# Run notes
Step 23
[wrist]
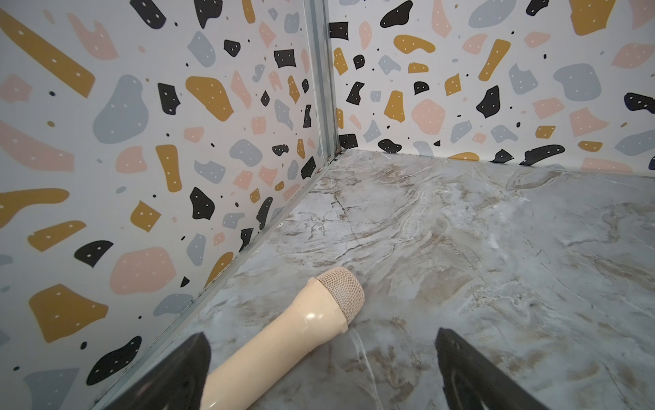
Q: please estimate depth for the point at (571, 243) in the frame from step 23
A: 9.5 inches.
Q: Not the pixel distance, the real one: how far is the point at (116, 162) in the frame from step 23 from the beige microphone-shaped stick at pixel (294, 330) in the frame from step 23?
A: 8.6 inches.
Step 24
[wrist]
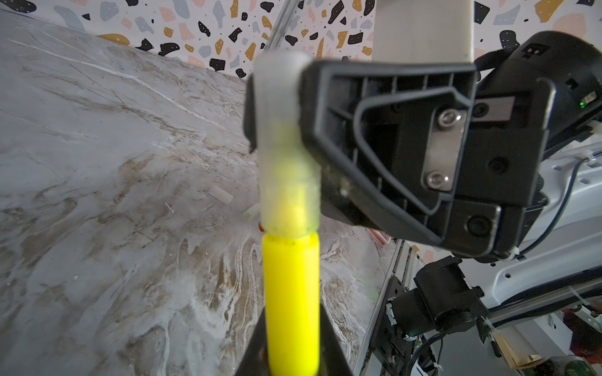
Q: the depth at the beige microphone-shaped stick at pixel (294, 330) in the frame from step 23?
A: 6.7 inches.
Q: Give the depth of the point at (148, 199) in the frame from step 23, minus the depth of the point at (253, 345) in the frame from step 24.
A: 7.2 inches.
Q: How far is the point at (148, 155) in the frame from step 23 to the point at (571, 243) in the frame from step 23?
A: 17.7 inches.
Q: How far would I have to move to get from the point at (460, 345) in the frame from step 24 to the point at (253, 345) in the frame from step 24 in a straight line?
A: 25.3 inches.
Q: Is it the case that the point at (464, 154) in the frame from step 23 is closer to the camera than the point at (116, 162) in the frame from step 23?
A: No.
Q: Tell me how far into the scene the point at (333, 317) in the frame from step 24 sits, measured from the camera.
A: 12.8 inches.
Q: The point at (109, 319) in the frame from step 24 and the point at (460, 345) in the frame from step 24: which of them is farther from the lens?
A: The point at (460, 345) in the frame from step 24.
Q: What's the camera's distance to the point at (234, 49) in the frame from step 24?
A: 26.2 inches.
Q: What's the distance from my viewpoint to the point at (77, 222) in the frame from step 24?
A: 8.3 inches.
